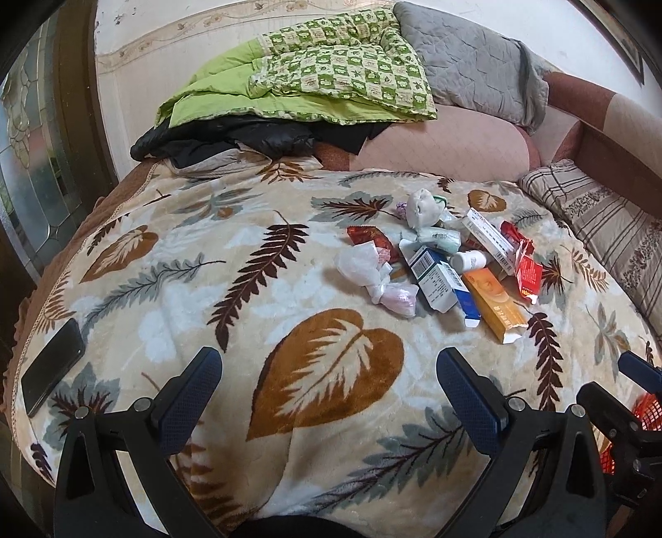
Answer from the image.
Question: Which one is farther, camera-wise: the spot at 363,101 or the spot at 538,267?
Answer: spot at 363,101

Question: Who's closer to the camera, the spot at 201,336 or the spot at 347,432?
Answer: spot at 347,432

Question: From this vantage point, how far off is the spot at 512,291, in centimetres? Digits only.
Answer: 30.1

